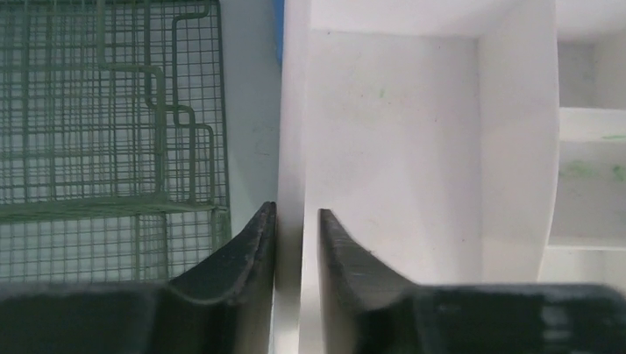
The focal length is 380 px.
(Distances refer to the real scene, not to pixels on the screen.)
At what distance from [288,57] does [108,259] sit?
0.330 m

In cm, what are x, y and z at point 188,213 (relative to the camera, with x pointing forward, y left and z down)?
(37.1, 12.3, 3.6)

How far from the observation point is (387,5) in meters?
0.164

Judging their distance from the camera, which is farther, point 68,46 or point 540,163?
point 68,46

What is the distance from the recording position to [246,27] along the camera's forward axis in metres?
0.387

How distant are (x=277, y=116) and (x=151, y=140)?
5.09 inches

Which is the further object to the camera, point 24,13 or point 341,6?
point 24,13

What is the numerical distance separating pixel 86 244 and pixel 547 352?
41.0cm

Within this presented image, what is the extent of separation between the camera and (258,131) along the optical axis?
1.254 feet

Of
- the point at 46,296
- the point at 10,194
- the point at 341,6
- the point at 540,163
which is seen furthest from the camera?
the point at 10,194

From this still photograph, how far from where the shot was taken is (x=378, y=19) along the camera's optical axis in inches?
6.81

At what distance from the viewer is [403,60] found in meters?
0.184

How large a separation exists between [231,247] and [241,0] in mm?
357

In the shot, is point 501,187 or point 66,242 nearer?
point 501,187

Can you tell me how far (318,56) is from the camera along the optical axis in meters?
0.181

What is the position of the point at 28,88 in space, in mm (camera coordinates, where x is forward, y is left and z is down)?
(367, 287, -89)

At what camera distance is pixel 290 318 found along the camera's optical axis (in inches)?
4.81

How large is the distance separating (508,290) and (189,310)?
31 mm

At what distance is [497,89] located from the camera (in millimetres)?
169

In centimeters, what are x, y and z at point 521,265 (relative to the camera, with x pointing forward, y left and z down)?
(15.2, -8.3, 3.5)

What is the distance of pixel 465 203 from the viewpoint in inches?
7.13

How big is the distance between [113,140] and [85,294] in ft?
1.261

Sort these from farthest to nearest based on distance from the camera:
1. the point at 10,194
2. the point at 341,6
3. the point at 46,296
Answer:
the point at 10,194
the point at 341,6
the point at 46,296
